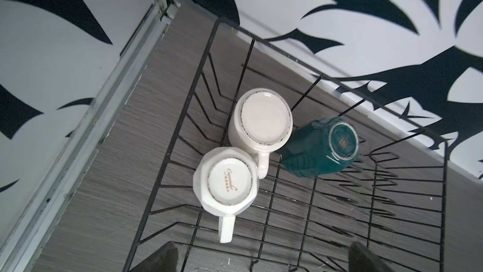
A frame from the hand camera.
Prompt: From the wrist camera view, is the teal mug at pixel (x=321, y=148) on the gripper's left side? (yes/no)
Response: No.

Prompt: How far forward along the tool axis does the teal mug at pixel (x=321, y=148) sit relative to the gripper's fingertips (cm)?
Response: About 14.3 cm.

